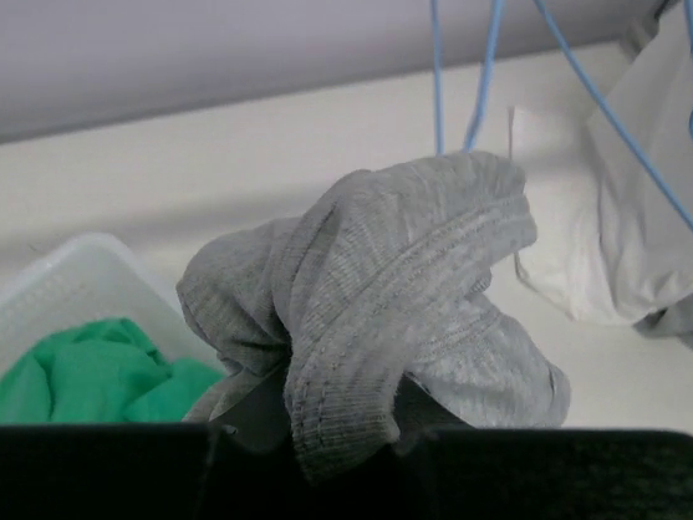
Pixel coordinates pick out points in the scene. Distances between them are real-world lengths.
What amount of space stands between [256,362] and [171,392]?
31.7 centimetres

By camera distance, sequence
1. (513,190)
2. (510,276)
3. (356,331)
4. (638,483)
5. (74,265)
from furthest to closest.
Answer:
(510,276) > (74,265) > (513,190) > (356,331) > (638,483)

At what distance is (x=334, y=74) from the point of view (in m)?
0.748

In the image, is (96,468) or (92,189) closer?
(96,468)

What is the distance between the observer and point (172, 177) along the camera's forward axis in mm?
643

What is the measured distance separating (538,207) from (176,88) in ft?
1.718

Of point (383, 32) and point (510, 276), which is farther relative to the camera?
point (383, 32)

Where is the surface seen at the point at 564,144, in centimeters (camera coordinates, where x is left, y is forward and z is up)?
(-30.6, 68.7, 16.1)

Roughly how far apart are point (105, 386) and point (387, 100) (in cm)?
53.4

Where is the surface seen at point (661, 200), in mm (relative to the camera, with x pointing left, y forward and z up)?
(-359, 552, 67)

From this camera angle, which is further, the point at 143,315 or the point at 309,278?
the point at 143,315

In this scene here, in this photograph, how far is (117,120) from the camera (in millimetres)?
699

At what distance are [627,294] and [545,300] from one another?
0.301 feet

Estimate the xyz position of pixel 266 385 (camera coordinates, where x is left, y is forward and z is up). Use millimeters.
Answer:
(16, 96, -25)

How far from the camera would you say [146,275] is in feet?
1.506

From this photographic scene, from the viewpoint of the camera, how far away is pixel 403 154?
67.2cm

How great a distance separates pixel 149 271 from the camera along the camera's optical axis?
0.462 metres

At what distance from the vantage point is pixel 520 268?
59.1 centimetres

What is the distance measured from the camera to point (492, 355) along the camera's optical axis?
0.419ft

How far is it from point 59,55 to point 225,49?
0.204 meters

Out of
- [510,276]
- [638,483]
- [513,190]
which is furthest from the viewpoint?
[510,276]

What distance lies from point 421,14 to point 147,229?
479 millimetres

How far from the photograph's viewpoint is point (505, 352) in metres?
0.131
